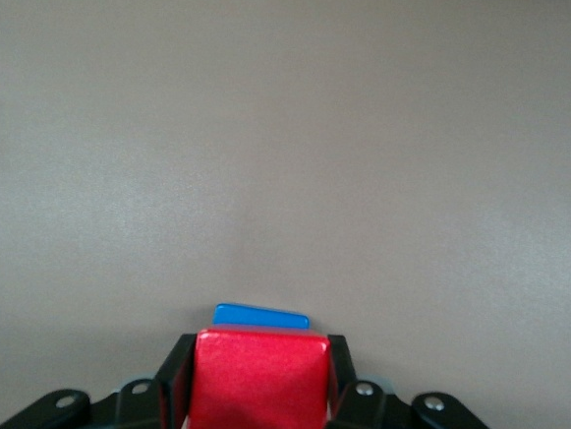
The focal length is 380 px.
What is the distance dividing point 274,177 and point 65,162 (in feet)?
0.47

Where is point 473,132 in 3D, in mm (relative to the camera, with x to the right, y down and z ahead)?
(132, -58, 265)

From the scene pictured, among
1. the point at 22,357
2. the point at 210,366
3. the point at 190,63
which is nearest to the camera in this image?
the point at 210,366

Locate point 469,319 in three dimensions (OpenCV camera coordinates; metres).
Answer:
(0.117, 0.067, 0.238)

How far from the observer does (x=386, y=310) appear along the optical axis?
0.24 meters

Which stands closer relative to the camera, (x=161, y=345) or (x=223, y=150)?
(x=161, y=345)

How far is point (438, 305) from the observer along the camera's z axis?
24.0 cm

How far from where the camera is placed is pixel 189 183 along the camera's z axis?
25.6cm

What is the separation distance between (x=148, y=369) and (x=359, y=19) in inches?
11.14

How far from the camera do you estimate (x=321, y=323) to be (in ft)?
0.78

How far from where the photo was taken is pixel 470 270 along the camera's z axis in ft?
0.80

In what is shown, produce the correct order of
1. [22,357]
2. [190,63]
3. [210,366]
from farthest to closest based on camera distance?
1. [190,63]
2. [22,357]
3. [210,366]

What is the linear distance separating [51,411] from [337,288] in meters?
0.17

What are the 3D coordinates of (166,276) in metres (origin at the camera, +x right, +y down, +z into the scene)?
(-0.076, 0.040, 0.244)

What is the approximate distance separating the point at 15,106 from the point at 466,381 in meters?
0.35

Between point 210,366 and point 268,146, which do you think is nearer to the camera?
point 210,366

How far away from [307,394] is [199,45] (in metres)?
0.24

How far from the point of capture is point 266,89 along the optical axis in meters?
0.27

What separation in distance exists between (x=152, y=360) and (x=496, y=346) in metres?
0.21

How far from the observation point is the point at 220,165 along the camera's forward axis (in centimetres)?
25.9

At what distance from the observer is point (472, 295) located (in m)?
0.24

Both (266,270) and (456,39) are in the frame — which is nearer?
(266,270)

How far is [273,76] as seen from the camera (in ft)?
0.90
